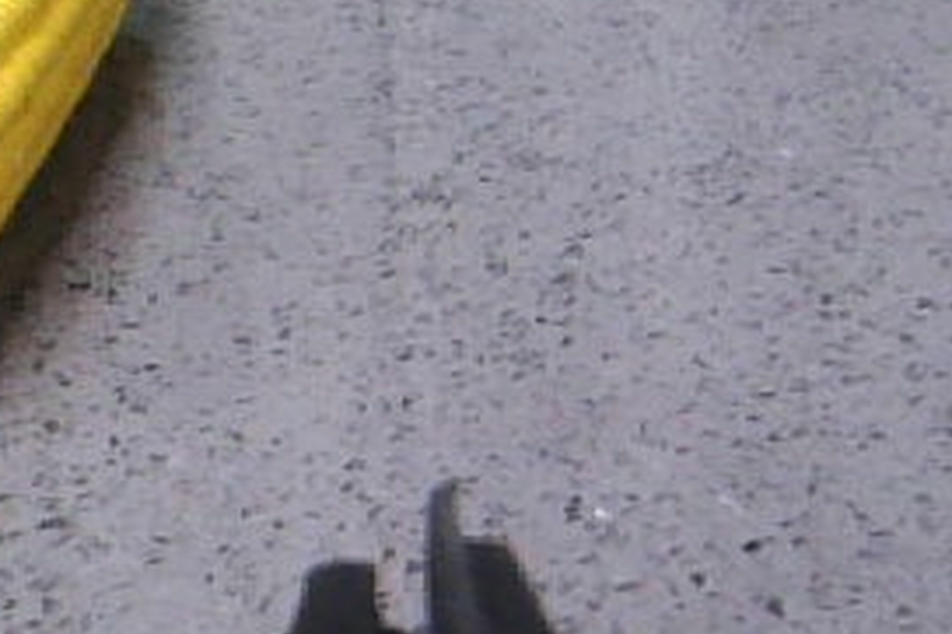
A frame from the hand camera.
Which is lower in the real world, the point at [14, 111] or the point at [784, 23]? The point at [784, 23].
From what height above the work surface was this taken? 0.15 m.
